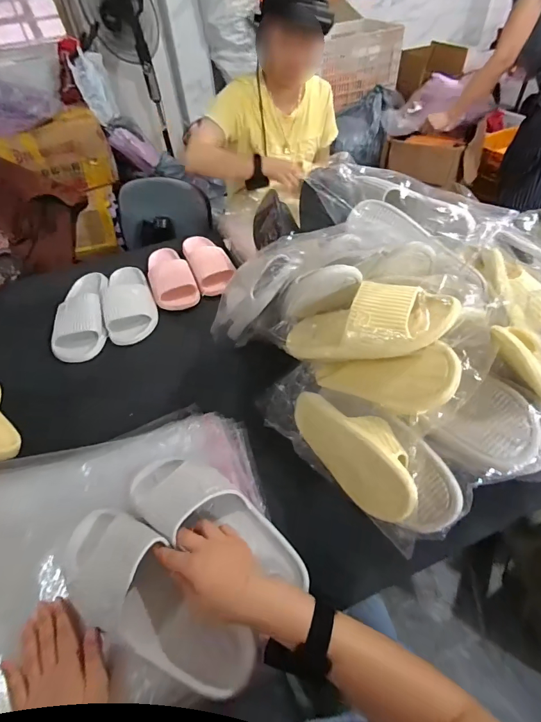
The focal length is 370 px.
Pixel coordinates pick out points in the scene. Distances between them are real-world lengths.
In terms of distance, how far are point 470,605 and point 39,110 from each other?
9.163 ft

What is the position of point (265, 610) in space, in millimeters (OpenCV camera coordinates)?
(-6, 256, 380)

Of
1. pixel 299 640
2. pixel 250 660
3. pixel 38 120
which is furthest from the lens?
pixel 38 120

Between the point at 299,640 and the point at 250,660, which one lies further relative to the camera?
the point at 250,660

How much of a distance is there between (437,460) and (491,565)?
36.73 inches

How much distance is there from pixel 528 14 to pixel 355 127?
0.85 meters

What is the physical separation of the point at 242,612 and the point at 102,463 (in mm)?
304

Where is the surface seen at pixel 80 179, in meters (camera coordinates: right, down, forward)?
(-1.092, -1.044, 2.128)

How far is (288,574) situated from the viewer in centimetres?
45.8

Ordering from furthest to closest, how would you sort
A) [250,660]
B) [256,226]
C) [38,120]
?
[38,120] → [256,226] → [250,660]

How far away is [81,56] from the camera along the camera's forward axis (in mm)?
2088

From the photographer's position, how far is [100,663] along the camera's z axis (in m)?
0.41

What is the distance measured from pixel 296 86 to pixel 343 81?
1.56 meters

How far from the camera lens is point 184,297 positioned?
883mm

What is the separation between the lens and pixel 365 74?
225.2 centimetres

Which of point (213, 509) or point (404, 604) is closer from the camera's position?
point (213, 509)

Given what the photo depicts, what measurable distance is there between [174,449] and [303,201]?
56.0cm

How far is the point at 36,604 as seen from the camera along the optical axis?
464mm

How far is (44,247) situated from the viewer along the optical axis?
1.31 m

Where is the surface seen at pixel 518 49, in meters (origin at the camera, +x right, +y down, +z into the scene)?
(0.988, -1.241, 1.477)

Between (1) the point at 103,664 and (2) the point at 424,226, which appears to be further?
(2) the point at 424,226

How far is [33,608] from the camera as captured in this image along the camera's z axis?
1.515 feet

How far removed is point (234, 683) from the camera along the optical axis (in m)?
0.39
